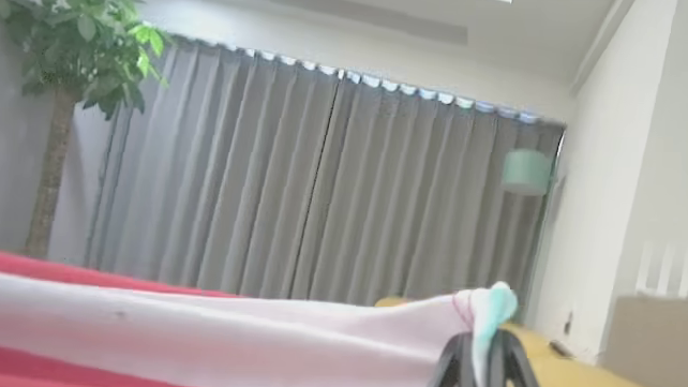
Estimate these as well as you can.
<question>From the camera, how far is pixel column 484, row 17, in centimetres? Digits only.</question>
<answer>322.1</answer>
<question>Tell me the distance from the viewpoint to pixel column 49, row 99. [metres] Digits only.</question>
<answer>3.611</answer>
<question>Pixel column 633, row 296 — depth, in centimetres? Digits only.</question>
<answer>138.4</answer>
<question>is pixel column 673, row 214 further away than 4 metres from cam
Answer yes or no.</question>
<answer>No</answer>
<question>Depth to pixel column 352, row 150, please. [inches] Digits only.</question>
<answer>150.5</answer>
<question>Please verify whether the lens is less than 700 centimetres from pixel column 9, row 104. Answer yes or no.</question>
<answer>Yes</answer>
